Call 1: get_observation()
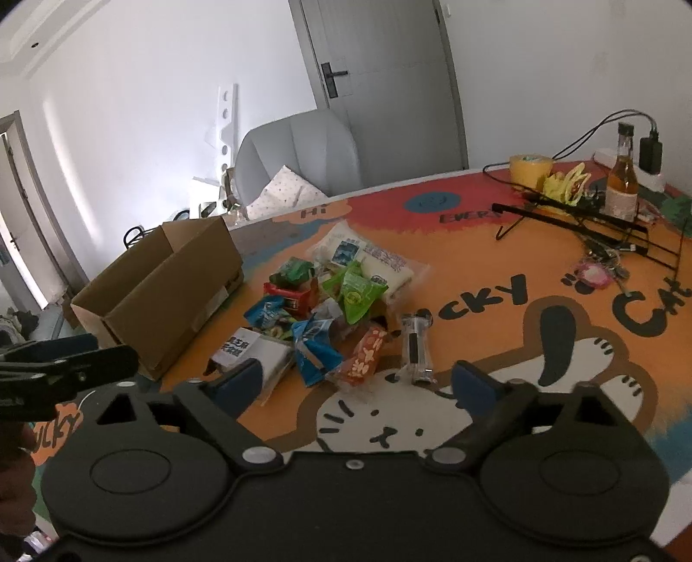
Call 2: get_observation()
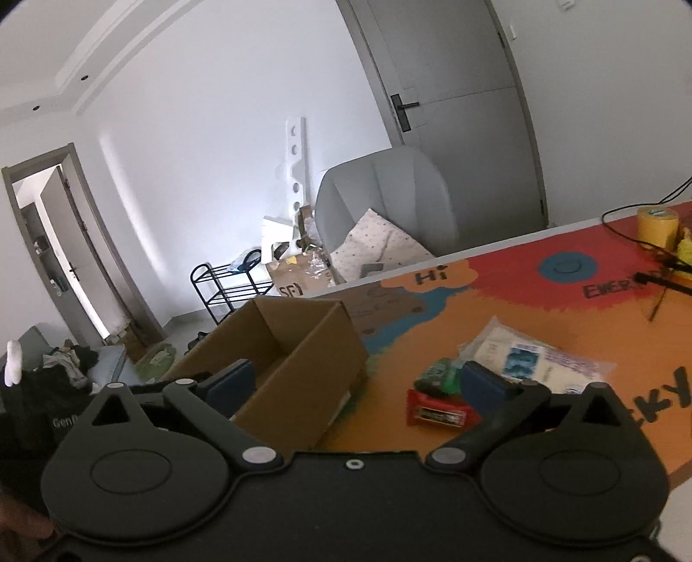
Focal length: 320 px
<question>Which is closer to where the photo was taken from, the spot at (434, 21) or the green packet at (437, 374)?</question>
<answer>green packet at (437, 374)</answer>
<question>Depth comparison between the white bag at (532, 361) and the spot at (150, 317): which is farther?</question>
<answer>spot at (150, 317)</answer>
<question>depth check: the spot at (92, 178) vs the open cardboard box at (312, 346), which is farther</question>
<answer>spot at (92, 178)</answer>
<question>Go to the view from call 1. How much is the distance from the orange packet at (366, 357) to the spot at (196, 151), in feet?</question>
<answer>7.0</answer>
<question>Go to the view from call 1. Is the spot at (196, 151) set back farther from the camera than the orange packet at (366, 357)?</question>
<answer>yes</answer>
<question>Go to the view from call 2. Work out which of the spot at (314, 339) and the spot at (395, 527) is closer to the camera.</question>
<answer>spot at (395, 527)</answer>
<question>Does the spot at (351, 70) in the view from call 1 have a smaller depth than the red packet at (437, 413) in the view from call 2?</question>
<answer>no</answer>
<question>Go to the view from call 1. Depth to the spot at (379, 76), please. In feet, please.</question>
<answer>5.4</answer>
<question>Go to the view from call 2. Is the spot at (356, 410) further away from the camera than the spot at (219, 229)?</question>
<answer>no</answer>
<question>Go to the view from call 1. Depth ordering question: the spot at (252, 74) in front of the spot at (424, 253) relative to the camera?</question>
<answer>no</answer>
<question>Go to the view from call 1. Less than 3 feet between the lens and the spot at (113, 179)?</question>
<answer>no</answer>
